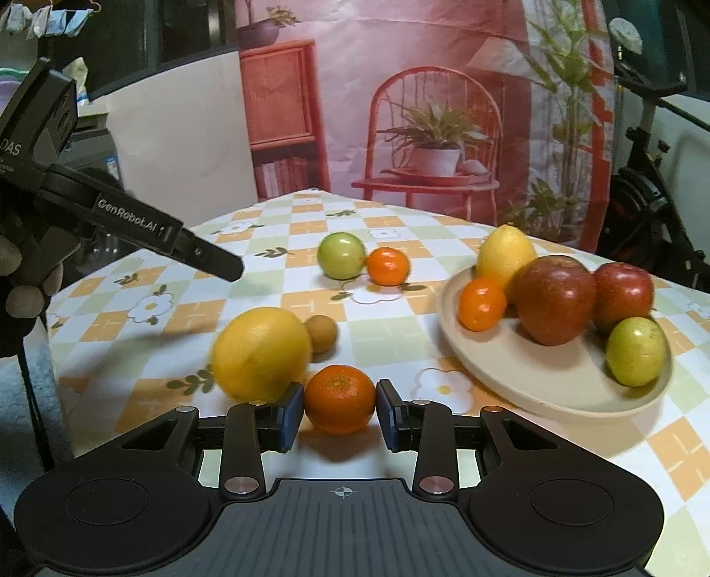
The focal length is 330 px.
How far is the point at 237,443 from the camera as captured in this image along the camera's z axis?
0.240ft

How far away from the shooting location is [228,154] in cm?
108.5

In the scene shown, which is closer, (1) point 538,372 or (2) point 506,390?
(2) point 506,390

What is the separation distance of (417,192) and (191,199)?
2.800 feet

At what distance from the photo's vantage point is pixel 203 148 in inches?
41.85

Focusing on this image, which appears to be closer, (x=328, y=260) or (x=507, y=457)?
(x=507, y=457)

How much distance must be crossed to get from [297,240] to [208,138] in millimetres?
936

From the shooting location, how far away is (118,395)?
0.20 m

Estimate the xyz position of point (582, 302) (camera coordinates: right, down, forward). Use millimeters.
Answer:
(153, -5, 169)

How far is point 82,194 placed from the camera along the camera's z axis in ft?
0.37

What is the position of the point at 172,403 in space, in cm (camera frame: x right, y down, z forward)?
(-11.1, 6.1, 19.3)

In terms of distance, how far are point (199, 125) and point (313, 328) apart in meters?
1.17

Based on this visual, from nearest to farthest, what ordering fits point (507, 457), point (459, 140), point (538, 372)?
1. point (507, 457)
2. point (538, 372)
3. point (459, 140)

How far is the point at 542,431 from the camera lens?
69mm

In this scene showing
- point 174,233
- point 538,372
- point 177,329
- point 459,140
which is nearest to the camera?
point 174,233

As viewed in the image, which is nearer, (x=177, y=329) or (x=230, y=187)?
(x=177, y=329)

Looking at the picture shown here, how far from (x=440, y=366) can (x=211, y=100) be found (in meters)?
1.23

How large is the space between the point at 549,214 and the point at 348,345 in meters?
1.05

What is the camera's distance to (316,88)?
734mm

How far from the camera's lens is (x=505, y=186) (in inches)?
35.04

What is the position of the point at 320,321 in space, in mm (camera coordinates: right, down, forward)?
(-13, 7, 225)

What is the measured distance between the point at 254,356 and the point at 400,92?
2.849 ft

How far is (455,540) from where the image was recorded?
40 mm
